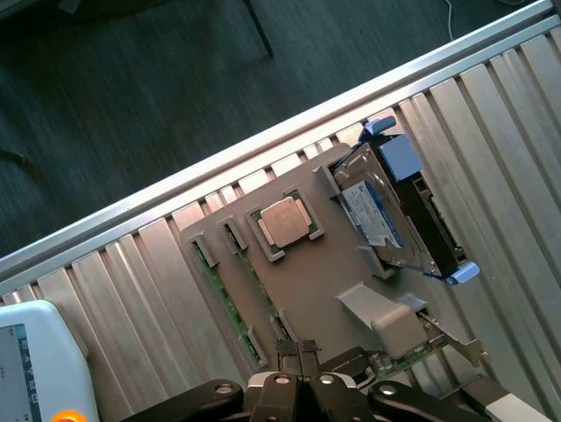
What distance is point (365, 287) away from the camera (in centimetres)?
35.8

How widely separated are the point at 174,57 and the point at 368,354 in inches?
49.18

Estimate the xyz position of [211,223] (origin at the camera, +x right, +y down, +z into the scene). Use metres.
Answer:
(-0.074, 0.014, 0.371)

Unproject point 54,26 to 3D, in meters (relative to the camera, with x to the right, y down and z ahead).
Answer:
(-0.813, -0.664, 1.247)

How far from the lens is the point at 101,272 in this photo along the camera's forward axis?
370 mm

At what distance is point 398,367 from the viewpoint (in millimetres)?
293

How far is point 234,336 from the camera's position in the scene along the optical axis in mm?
370

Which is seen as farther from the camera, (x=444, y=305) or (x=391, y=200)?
(x=444, y=305)

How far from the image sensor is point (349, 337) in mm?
366

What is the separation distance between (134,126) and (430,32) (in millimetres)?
1140

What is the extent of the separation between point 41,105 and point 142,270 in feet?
3.89

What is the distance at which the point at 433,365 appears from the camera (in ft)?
1.23

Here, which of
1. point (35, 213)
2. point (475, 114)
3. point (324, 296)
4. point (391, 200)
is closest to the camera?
point (391, 200)

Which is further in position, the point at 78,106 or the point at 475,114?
the point at 78,106

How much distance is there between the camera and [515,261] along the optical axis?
1.267ft

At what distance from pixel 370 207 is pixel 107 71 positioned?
1281 millimetres

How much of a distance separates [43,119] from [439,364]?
4.607 feet

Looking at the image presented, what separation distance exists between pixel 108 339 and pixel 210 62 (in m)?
1.12

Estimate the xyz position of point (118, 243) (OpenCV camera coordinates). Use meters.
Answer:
(-0.176, 0.035, 0.375)

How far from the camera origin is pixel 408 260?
0.27 metres

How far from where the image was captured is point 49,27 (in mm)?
1246

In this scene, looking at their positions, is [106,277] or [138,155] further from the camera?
[138,155]

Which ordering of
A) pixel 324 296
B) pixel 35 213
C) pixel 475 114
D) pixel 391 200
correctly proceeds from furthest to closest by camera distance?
pixel 35 213
pixel 475 114
pixel 324 296
pixel 391 200
